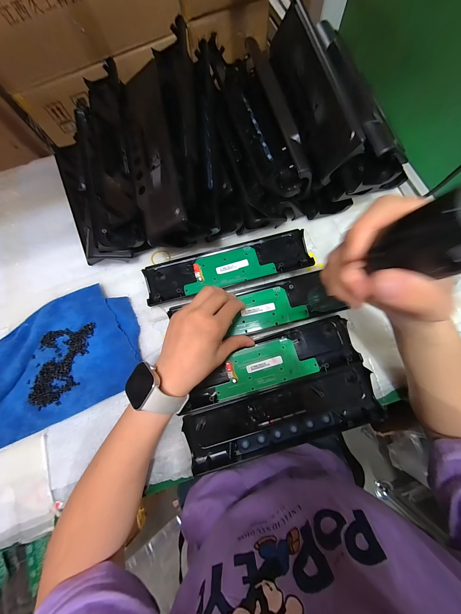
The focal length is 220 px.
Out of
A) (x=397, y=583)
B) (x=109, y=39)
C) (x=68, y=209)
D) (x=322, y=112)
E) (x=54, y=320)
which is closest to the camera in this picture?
(x=397, y=583)

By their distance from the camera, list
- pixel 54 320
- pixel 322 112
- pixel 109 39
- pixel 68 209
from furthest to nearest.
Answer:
pixel 109 39 > pixel 68 209 > pixel 54 320 > pixel 322 112

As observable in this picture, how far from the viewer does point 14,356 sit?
317 millimetres

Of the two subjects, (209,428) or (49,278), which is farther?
(49,278)

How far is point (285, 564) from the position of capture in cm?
20.3

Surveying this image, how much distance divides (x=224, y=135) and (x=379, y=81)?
3.872 feet

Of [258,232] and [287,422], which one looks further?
[258,232]

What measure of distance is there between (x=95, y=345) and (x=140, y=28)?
34.80 inches

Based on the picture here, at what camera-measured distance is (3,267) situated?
36.5 centimetres

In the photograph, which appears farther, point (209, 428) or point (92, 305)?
point (92, 305)

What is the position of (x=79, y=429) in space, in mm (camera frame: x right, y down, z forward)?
(-206, 167, 303)

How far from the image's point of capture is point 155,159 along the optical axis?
0.902 feet

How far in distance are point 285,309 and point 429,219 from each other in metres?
0.21

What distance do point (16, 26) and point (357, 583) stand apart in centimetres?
114.5

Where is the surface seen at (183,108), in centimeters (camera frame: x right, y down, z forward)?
(-5.7, -24.2, 26.9)

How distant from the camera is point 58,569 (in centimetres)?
21.3

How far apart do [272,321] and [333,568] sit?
237 millimetres

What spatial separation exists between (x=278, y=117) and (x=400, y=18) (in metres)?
1.08

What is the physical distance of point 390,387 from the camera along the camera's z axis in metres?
0.30

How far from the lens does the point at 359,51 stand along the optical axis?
2.940 ft

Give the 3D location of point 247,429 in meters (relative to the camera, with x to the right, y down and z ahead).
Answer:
(0.022, 0.160, 0.289)

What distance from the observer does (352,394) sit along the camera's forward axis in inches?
11.57

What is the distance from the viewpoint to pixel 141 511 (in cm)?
71.9
